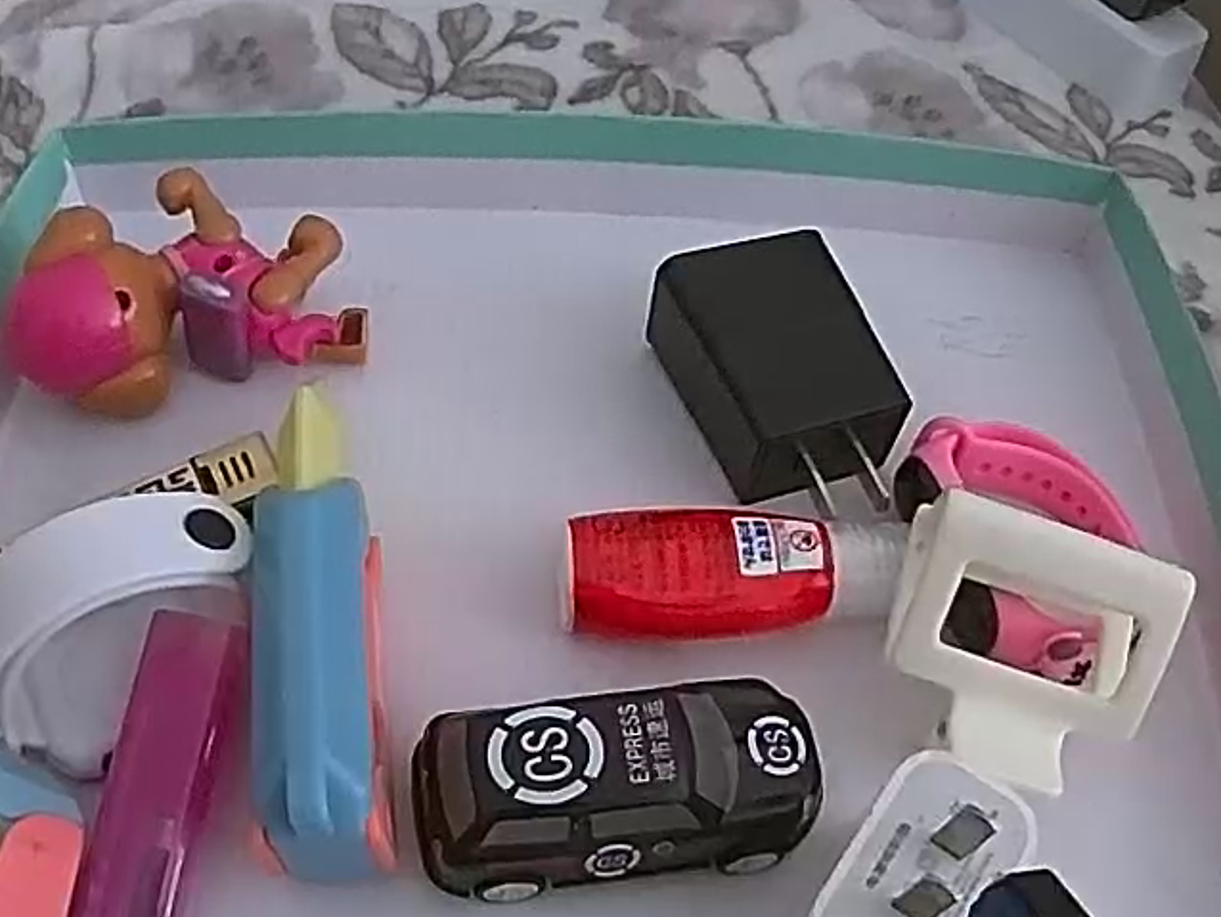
If the aim is to nudge the black toy car so it ends up further from the white charger at (896,914), should the gripper contact the black toy car on its right or left side from the camera's perspective?
Answer:
right
Which appears later when sweeping across the photo from right to left, the blue-and-coral toy or the white charger at (896,914)?
Answer:
the blue-and-coral toy
Scanning the photo from top to bottom, do you reach the white charger at (896,914) before the red tube?
Answer:
no
Were this image turned on its side clockwise, would the blue-and-coral toy be shown below or above the black toy car?
Answer:
above
If the photo were a map with north at the top, would the red tube be north of the black charger at (772,358)?
Answer:
no
